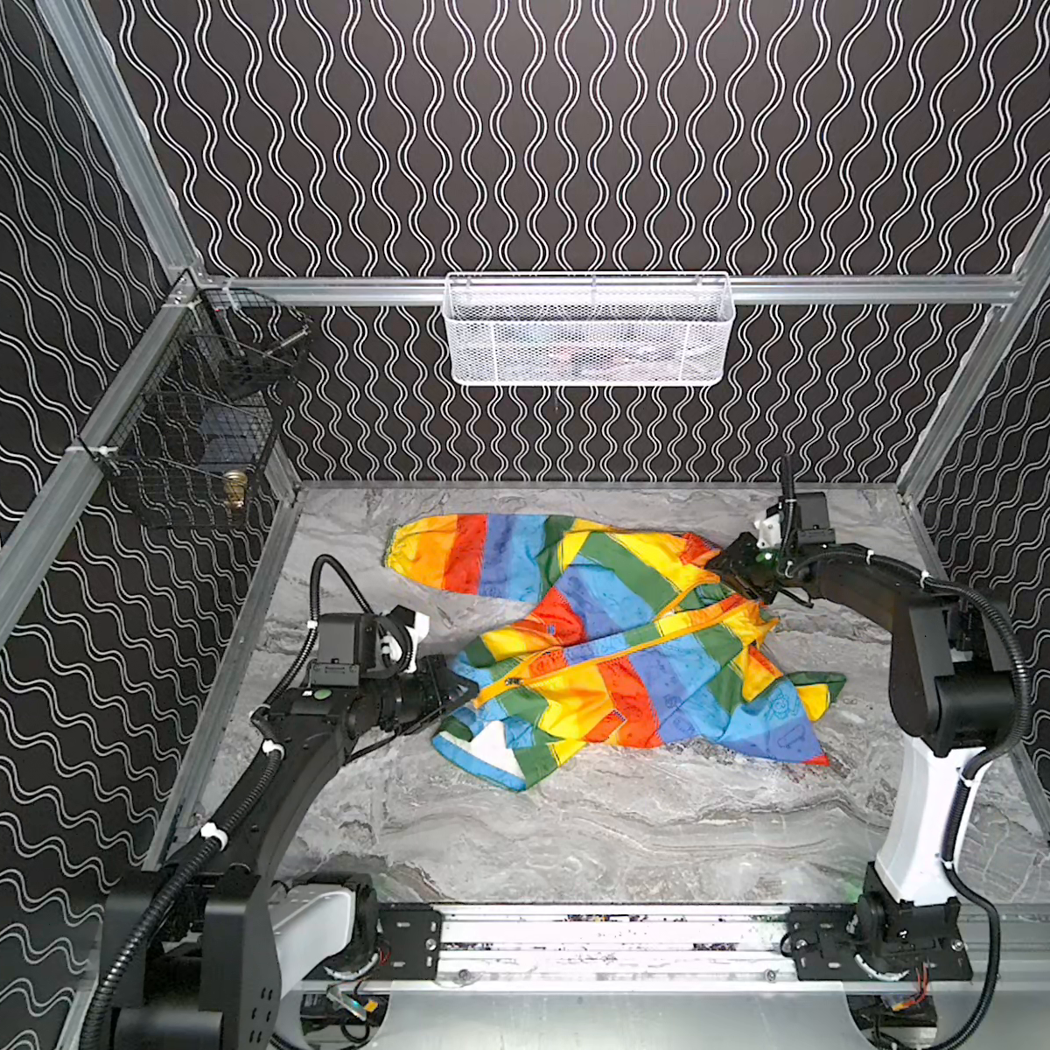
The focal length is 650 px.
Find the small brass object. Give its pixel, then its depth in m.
(234, 479), 0.823 m
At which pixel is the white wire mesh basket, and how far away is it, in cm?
(664, 339), 96.4 cm
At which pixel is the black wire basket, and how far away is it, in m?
(191, 447), 0.955 m
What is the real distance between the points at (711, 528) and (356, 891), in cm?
79.2
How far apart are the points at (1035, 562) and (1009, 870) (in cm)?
41.2
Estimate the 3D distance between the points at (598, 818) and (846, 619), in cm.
51.0
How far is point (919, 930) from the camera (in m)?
0.655
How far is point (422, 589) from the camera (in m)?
1.080
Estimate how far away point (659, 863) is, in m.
0.819
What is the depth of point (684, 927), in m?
0.777
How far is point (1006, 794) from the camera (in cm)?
86.8
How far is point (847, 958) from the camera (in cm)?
74.2
